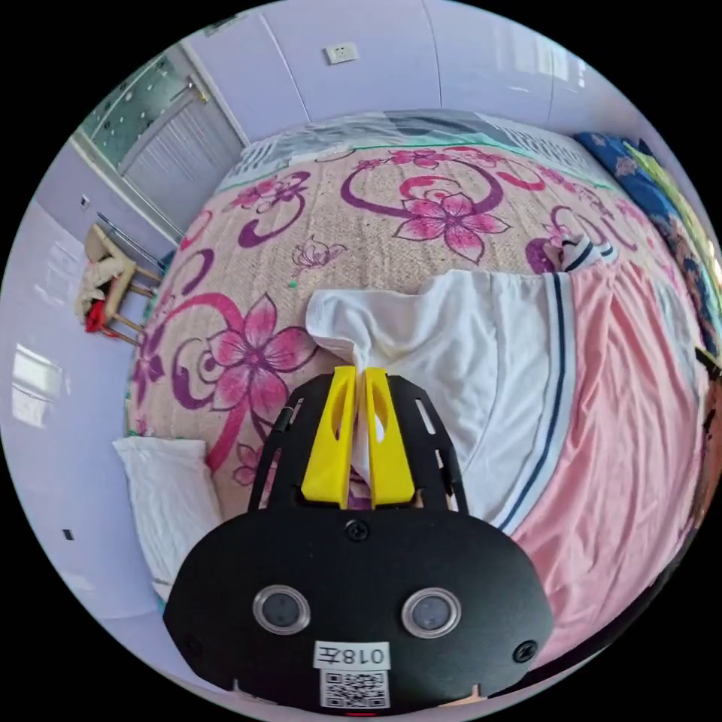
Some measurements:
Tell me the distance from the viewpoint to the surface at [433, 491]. Its depth is about 0.061 m.
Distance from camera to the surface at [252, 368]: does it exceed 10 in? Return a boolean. false
